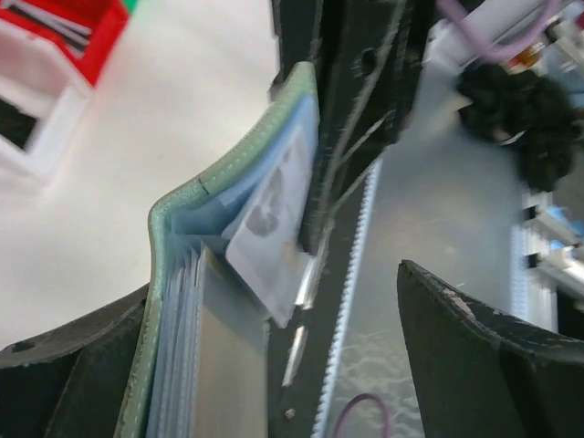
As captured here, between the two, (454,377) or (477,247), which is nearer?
(454,377)

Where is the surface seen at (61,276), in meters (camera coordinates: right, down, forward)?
(-0.228, 0.057, 0.394)

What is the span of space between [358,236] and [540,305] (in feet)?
1.435

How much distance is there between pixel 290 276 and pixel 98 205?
33.7 centimetres

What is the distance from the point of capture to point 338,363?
0.502 metres

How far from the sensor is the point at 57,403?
63 mm

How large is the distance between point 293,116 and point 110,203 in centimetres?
36.0

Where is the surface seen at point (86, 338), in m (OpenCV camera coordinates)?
(-0.042, 0.024, 0.081)

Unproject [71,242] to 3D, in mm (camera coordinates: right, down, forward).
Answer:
(-226, 24, 408)

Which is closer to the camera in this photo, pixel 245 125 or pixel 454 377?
pixel 454 377

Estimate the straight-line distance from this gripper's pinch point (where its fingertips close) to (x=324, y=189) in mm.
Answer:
37

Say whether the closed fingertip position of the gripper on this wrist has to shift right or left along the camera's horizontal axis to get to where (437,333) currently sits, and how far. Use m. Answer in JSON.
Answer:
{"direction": "right", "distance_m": 0.037}

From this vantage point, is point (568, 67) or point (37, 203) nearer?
point (37, 203)

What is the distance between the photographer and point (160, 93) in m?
0.507

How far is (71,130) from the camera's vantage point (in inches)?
16.68

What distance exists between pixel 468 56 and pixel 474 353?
0.928 metres

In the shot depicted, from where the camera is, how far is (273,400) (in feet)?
1.467

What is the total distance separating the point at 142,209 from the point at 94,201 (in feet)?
0.164

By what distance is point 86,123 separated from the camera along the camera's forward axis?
452 mm

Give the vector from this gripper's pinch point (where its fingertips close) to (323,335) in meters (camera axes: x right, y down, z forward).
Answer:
(0.039, 0.130, 0.355)

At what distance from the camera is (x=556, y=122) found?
2.701 ft

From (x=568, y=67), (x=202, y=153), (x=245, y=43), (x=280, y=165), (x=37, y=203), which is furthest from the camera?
(x=568, y=67)

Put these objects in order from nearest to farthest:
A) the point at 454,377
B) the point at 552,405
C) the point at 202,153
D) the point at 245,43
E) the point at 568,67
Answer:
1. the point at 552,405
2. the point at 454,377
3. the point at 202,153
4. the point at 245,43
5. the point at 568,67

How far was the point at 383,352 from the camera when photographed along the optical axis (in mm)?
539

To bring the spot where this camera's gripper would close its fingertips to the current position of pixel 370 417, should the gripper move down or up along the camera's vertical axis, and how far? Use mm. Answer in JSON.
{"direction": "down", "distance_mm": 235}

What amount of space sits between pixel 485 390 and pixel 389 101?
13.8 centimetres

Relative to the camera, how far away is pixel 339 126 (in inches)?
6.19
